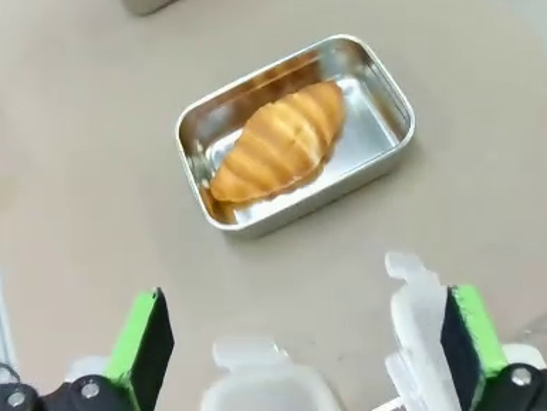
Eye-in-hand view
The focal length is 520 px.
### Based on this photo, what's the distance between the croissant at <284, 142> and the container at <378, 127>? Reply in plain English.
The distance separating the croissant at <284, 142> and the container at <378, 127> is roughly 9.2 centimeters.

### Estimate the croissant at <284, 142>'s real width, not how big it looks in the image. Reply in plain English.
A grasp on the croissant at <284, 142> requires a jaw opening of about 7.1 centimeters.

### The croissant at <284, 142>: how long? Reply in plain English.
Based on the photo, the length of the croissant at <284, 142> is estimated at 13.6 centimeters.

